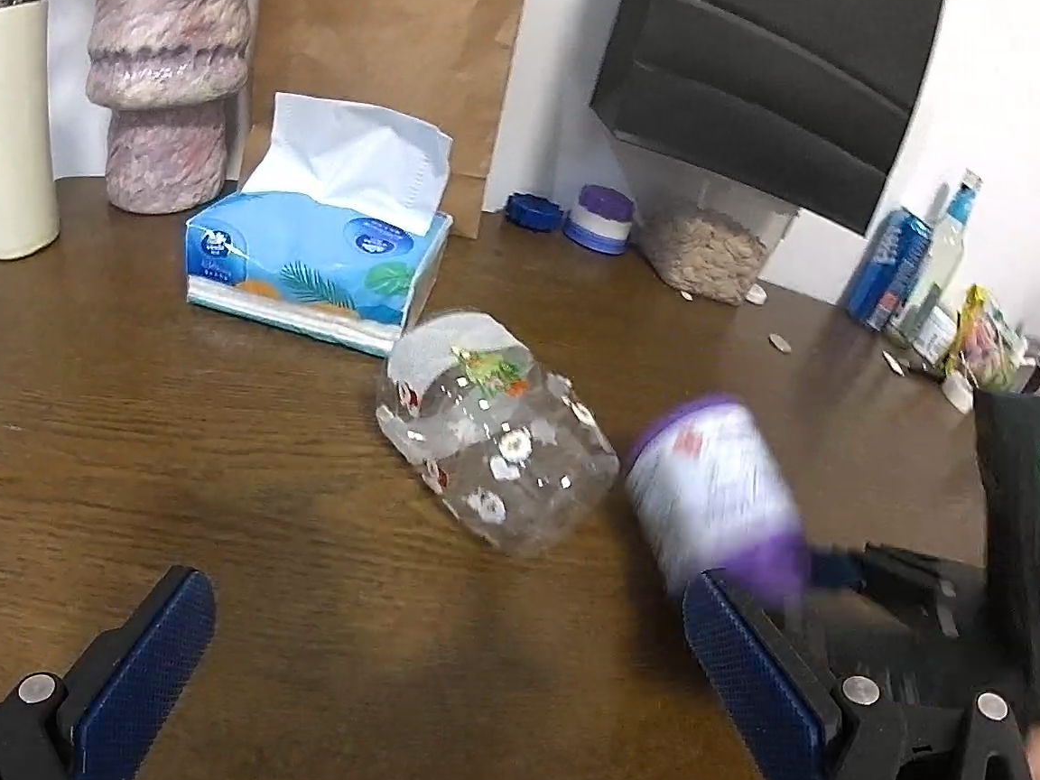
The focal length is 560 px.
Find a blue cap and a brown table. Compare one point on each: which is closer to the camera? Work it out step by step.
Blue cap: at (533, 210), depth ≈ 48.3 cm
Brown table: at (315, 738), depth ≈ 15.6 cm
Comparison: 15.6 < 48.3
Answer: brown table
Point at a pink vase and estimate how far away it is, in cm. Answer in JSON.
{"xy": [166, 69], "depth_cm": 30.0}
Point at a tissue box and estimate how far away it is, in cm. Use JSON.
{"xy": [315, 267], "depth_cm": 27.2}
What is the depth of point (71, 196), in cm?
39.4
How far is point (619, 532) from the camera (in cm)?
24.9
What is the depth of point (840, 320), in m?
0.559
